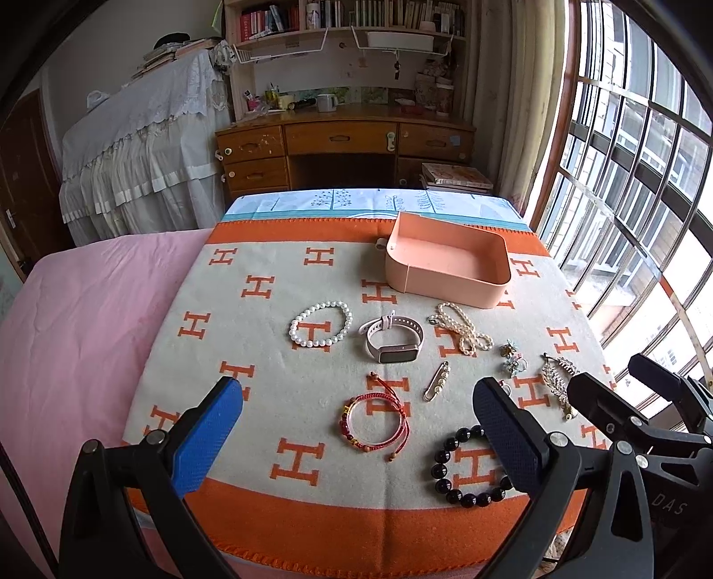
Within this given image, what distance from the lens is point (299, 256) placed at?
16.69 inches

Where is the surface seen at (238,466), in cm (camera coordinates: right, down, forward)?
(-11.5, 16.3, 21.9)

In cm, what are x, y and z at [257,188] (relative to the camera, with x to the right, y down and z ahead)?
(-48.1, -56.4, 121.3)

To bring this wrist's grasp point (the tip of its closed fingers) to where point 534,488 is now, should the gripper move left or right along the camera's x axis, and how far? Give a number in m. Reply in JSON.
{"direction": "right", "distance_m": 0.053}

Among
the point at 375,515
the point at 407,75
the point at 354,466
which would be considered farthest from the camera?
the point at 407,75

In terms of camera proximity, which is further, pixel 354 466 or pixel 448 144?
pixel 448 144

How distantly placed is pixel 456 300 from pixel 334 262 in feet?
0.614

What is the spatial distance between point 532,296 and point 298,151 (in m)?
1.113

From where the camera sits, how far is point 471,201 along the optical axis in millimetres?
559

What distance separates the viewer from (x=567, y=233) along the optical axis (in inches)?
37.15

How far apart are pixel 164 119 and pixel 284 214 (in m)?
1.147

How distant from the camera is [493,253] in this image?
39.7cm

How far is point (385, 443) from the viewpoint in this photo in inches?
9.33

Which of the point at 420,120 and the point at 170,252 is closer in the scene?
the point at 170,252

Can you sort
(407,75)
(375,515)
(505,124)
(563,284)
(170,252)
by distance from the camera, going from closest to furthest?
(375,515), (563,284), (170,252), (505,124), (407,75)

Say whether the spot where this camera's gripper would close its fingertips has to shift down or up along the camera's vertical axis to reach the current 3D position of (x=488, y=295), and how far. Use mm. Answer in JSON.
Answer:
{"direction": "up", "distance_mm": 44}

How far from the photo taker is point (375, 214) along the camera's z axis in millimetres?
507

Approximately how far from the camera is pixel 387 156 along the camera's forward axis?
3.992 feet

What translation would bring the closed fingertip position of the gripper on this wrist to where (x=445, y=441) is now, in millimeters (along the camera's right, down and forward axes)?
(88, 99, 99)

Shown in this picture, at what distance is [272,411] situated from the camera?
261 mm

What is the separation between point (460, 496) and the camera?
7.41 inches

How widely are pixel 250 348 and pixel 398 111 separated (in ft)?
4.297

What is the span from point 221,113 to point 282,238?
4.016ft

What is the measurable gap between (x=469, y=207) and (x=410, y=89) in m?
1.226

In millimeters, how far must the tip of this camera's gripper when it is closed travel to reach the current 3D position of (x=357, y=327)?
202

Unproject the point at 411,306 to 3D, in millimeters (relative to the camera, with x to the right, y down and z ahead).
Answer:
(73, 5, 352)

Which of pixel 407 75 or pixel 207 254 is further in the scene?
pixel 407 75
